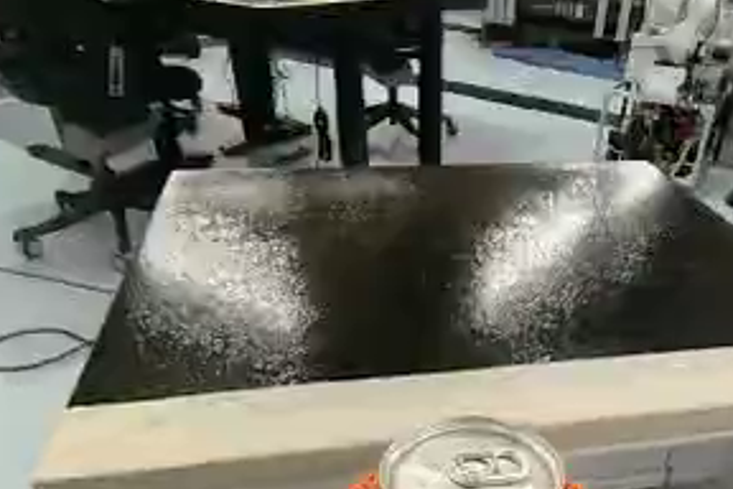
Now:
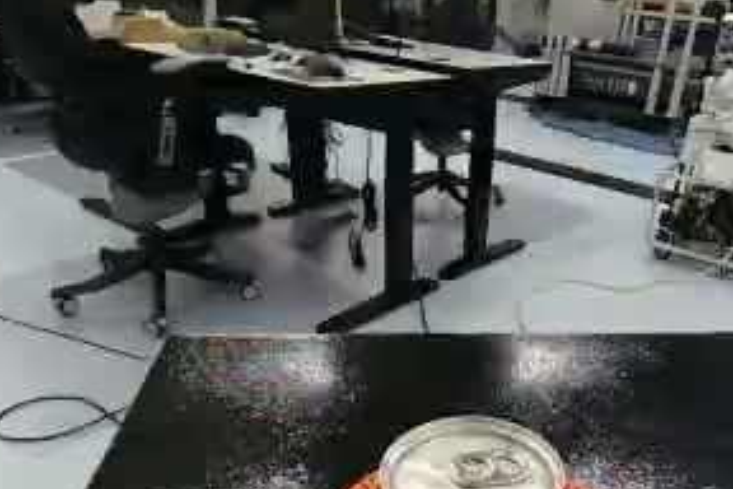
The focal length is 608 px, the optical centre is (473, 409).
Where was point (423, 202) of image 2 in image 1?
[377, 136]
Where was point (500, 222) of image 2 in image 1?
[453, 150]
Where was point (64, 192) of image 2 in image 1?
[9, 141]
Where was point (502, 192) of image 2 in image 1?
[454, 122]
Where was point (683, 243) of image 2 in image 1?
[631, 161]
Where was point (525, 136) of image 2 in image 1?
[475, 66]
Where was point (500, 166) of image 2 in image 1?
[451, 96]
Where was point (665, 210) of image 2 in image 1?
[613, 130]
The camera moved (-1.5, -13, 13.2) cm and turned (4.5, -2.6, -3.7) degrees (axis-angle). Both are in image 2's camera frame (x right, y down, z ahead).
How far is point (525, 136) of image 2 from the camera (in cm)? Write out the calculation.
Same point in image 1: (475, 66)
Lens distortion: small
With the camera's turn undone = (475, 66) rotated by (-4.5, 2.6, 3.7) degrees = (522, 127)
Parallax in y = 127 - 136 = -9 px, too small to triangulate
Depth: about 489.9 cm
